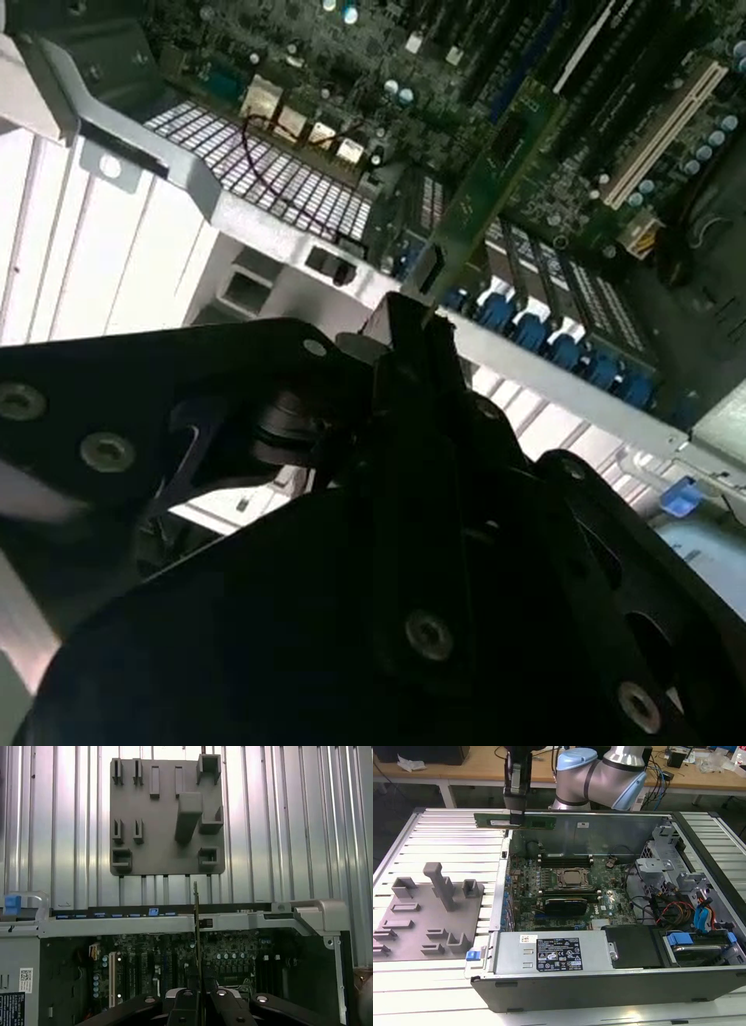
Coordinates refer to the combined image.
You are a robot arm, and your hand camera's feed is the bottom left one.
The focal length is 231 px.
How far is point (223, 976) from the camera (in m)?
0.394
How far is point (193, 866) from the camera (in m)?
0.422
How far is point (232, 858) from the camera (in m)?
0.434
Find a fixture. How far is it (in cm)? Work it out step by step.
Location: (166, 816)
Edge pixels: (109, 816), (223, 813)
Span in the image = sqrt((223 - 109)^2 + (816 - 813)^2) = 114 px
True span: about 20.4 cm
Depth = focal length * true span / span in the image = 231 * 20.4 / 114 = 41.3 cm
